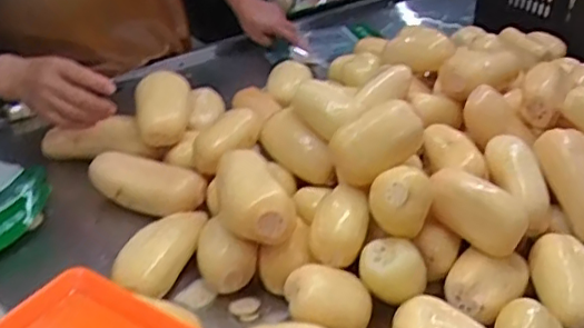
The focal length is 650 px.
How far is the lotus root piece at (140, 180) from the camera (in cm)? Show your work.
Edges: (88, 171), (204, 199)
Physical span ≈ 16.4 cm
Apparent span = √((204 − 88)² + (199 − 171)²) = 119 px
Depth = focal length × physical span / apparent span = 650 × 16.4 / 119 = 89.6 cm
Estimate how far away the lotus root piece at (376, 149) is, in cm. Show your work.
Edges: (336, 171), (420, 117)
Physical span ≈ 12.4 cm
Apparent span = √((420 − 336)² + (171 − 117)²) = 100 px
Depth = focal length × physical span / apparent span = 650 × 12.4 / 100 = 80.6 cm
